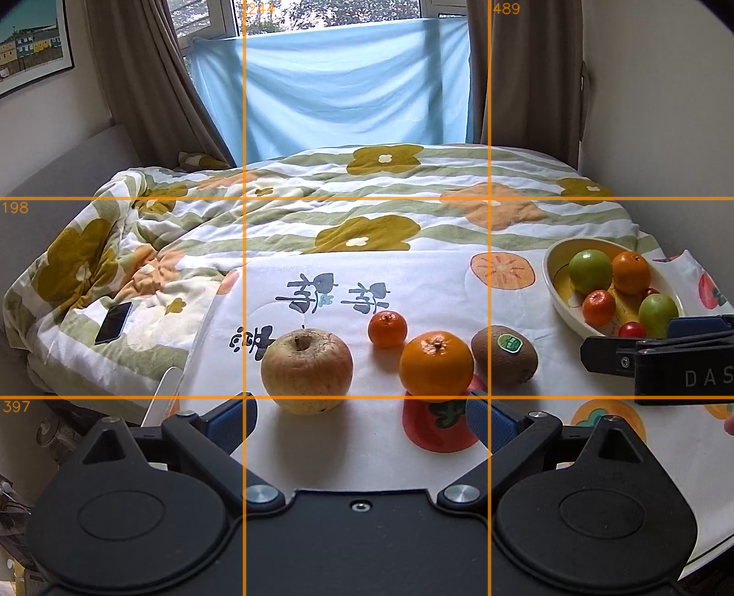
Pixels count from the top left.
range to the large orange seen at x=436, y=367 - 26 cm
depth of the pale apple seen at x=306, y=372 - 24 cm
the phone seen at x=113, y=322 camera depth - 69 cm
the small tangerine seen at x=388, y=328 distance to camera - 31 cm
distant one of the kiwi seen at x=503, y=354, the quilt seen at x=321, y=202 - The quilt
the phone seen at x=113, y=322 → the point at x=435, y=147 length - 121 cm
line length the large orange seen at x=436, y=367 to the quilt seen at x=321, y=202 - 86 cm
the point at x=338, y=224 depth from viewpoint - 89 cm
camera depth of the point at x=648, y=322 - 27 cm
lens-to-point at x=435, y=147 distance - 116 cm
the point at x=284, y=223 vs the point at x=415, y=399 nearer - The point at x=415, y=399
